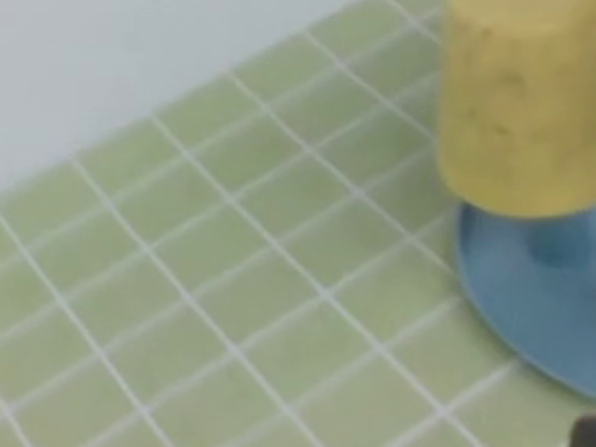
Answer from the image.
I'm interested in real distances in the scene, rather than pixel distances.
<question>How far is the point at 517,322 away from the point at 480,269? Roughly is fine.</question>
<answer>4 cm</answer>
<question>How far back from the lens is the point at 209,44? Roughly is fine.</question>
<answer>72 cm</answer>
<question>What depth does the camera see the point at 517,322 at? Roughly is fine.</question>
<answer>57 cm</answer>
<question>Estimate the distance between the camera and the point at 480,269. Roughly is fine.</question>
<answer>60 cm</answer>
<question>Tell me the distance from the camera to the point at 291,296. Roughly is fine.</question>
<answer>62 cm</answer>
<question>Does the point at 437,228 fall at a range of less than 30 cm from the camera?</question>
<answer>no</answer>
